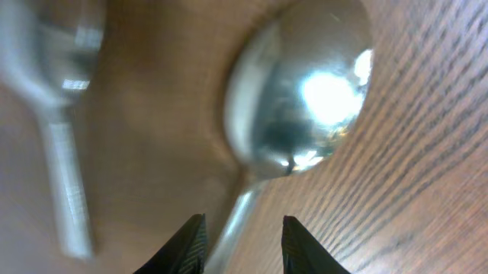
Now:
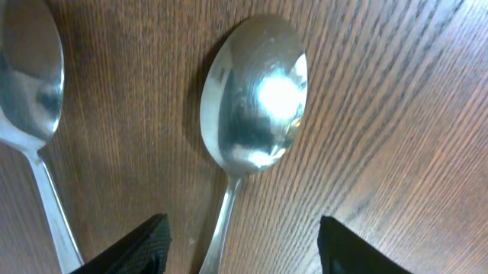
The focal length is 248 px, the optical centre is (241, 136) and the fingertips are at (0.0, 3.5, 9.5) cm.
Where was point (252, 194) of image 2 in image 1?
[276, 200]
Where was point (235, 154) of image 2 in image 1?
[264, 152]
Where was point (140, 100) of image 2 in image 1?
[172, 73]
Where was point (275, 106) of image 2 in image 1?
[321, 107]
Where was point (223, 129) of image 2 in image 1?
[256, 121]
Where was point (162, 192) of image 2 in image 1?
[177, 178]
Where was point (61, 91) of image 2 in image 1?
[95, 51]
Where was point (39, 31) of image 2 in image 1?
out of view
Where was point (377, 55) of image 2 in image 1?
[469, 57]
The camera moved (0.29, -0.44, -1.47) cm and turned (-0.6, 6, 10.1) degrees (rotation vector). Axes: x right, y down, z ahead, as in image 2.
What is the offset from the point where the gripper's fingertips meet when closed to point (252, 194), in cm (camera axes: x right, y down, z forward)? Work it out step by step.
In image 1: (276, 200)
Lens distortion: small
With the camera's turn undone = (276, 200) rotated by (0.6, -6, -10.1) degrees = (260, 192)
Disparity in x = 260 - 252 = 8 px, too small to triangulate
Estimated depth ~ 13.4 cm
Right of the camera = (x - centre x) * depth / focal length = (252 - 241) * 13.4 / 248 = 0.6 cm
Down from the camera = (y - centre y) * depth / focal length = (194 - 136) * 13.4 / 248 = 3.1 cm
Offset = (right, down, depth) - fingertips = (0.6, 3.1, 13.4) - (0.0, 3.5, 9.5) = (0.6, -0.4, 3.9) cm
Between the fingers? no
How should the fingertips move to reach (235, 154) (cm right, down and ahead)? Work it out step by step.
In image 1: (264, 152)
Lens distortion: small
With the camera's turn undone = (264, 152) rotated by (0.6, -6, -10.1) degrees = (240, 147)
Disparity in y = 147 - 154 = -7 px, too small to triangulate
Estimated depth ~ 10.5 cm
Right of the camera = (x - centre x) * depth / focal length = (235 - 241) * 10.5 / 248 = -0.3 cm
Down from the camera = (y - centre y) * depth / focal length = (154 - 136) * 10.5 / 248 = 0.8 cm
Offset = (right, down, depth) - fingertips = (-0.3, 0.8, 10.5) - (0.0, 3.5, 9.5) = (-0.3, -2.7, 1.0) cm
Between the fingers? no
